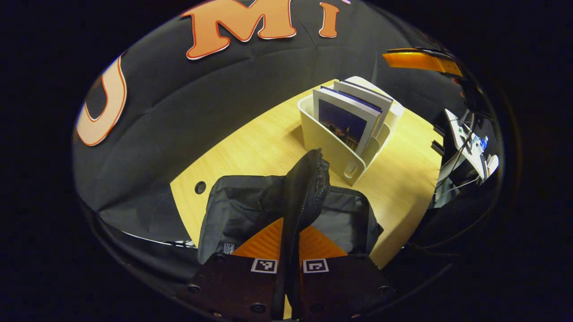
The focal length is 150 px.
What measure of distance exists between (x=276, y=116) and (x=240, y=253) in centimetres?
62.4

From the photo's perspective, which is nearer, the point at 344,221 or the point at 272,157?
the point at 344,221

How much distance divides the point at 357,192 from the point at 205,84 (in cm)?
58.2

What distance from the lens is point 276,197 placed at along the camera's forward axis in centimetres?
36.4

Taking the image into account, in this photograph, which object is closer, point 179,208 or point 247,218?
point 247,218

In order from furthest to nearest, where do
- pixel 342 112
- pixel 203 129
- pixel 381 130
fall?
pixel 203 129 → pixel 381 130 → pixel 342 112

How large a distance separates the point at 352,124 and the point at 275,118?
0.396 m

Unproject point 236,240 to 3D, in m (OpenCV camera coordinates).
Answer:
(-0.123, 0.222, 0.298)

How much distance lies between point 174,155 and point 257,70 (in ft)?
1.584

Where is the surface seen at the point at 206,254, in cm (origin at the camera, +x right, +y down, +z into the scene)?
(-20.1, 26.4, 25.5)

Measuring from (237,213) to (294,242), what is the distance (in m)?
0.294

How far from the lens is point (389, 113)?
0.361 metres

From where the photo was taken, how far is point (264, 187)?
38.6 centimetres

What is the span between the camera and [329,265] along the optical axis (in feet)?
0.191

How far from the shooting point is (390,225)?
0.318 m

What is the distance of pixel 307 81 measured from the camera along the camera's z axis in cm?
61.8

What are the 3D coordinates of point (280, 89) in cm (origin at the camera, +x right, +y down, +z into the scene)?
(-2.2, -37.5, 56.1)

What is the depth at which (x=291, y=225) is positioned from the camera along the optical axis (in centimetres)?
11.2

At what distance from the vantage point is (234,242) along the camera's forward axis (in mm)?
295

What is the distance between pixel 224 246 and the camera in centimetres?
28.3

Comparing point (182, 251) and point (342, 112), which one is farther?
point (182, 251)

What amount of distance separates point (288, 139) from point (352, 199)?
339mm

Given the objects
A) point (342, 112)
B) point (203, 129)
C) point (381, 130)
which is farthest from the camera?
point (203, 129)
